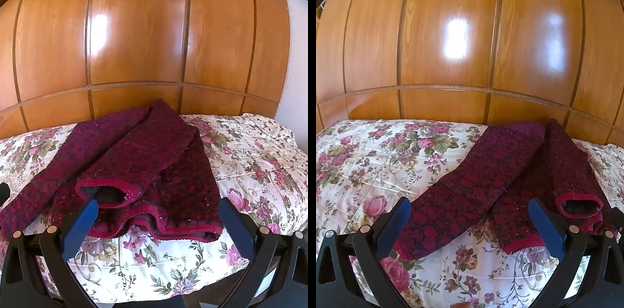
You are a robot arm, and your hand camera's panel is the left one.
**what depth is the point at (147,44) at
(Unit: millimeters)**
Approximately 453 mm

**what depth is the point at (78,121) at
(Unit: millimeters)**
Approximately 597 mm

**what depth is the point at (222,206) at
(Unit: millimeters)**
Approximately 96 mm

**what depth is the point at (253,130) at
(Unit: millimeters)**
Approximately 577 mm

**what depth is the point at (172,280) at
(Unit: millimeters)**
Approximately 155 mm

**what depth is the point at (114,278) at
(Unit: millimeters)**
Approximately 149 mm

